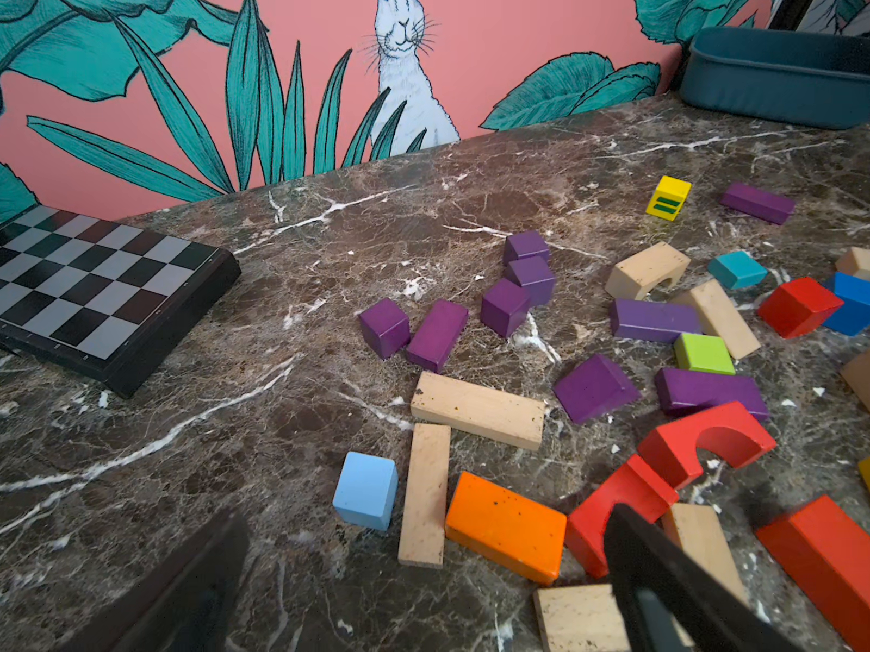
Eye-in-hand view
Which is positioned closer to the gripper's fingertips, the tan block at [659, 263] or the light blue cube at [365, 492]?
The light blue cube
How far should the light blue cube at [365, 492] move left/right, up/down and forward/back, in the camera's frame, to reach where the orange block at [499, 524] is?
7.2cm to the right, then 1.0cm down, then 1.2cm back
